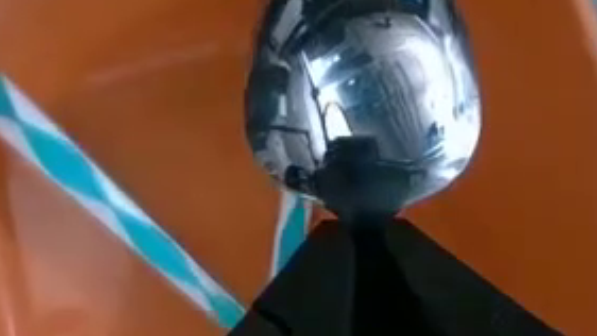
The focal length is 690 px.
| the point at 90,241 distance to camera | 0.180 meters |
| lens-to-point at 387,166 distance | 0.105 meters |
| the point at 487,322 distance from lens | 0.071 meters |
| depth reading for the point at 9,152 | 0.175 meters |
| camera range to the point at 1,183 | 0.175 meters |
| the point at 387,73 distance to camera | 0.105 meters |
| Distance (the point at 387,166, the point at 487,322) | 0.038 meters |
